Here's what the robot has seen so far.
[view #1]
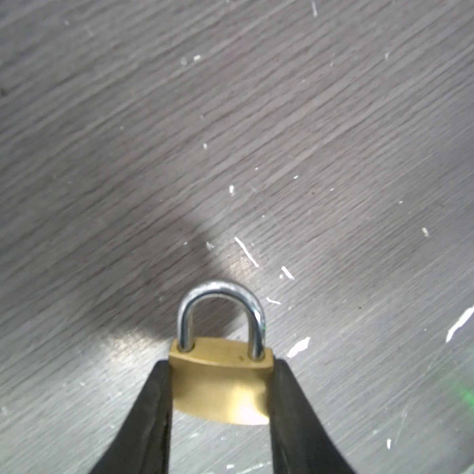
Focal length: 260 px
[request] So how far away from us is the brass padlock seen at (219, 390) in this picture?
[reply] approx. 0.087m
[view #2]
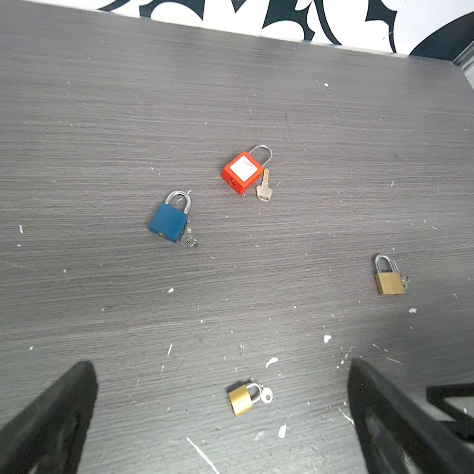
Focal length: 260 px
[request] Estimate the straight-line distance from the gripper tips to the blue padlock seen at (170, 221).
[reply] approx. 0.239m
